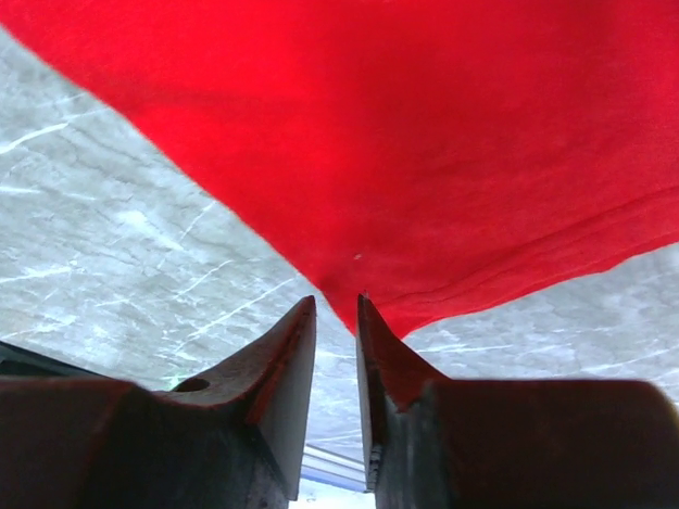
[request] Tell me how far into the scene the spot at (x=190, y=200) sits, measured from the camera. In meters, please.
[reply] approx. 0.131 meters
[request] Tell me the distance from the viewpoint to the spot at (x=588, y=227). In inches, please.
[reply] approx. 5.3 inches
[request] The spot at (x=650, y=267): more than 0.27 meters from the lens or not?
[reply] no
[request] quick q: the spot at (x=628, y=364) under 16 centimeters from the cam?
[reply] no
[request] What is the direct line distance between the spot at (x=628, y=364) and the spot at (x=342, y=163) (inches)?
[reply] approx. 7.8 inches
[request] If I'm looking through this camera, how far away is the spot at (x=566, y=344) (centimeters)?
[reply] approx. 20.1 centimeters
